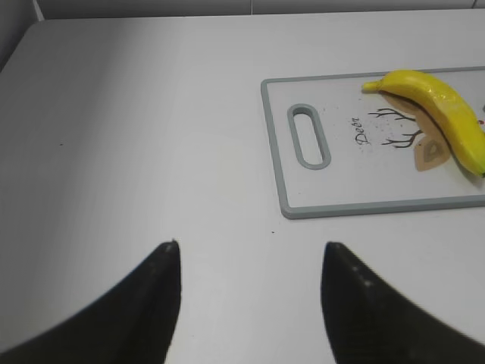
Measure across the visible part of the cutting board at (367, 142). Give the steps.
True span ≈ 20.8 cm
Edges: (270, 149), (443, 138)
Apparent span = √((443 − 270)² + (149 − 138)²) = 173 px
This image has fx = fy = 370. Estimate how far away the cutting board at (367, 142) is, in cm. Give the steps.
Distance = focal length × true span / apparent span = 370 × 20.8 / 173 = 44.5 cm
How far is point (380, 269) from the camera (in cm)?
35.6
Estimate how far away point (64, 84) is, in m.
0.536
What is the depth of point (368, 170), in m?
0.423
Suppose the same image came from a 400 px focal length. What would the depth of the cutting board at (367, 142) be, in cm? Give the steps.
Distance = focal length × true span / apparent span = 400 × 20.8 / 173 = 48.1 cm
